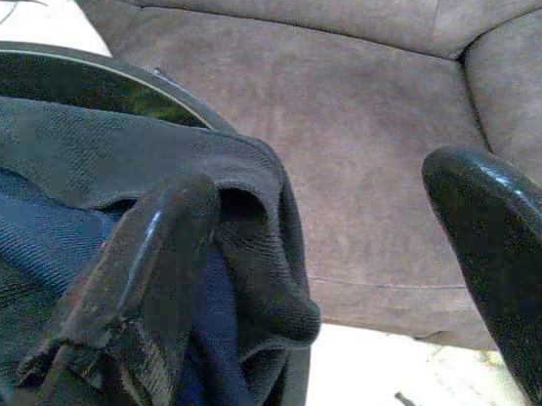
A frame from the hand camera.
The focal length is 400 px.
the depth at pixel (135, 237)? Answer: 68 millimetres
If I'm looking through this camera, how far away is pixel (70, 60)? Answer: 233 millimetres
Need depth of pixel (230, 322) from the camera. Answer: 113 millimetres
